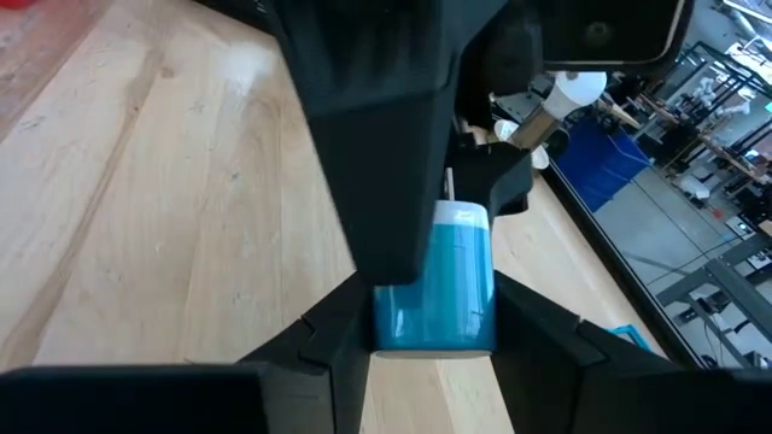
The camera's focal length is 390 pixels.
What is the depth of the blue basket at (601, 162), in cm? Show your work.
True size ≈ 56.9 cm
Opposite edges: (572, 130), (622, 187)
Size in pixels = sqrt((622 - 572)^2 + (187 - 130)^2) = 76 px
Depth = focal length * true size / size in pixels = 390 * 56.9 / 76 = 292.0 cm
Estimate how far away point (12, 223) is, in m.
0.169
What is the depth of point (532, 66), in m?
0.140
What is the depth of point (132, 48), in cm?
29.4
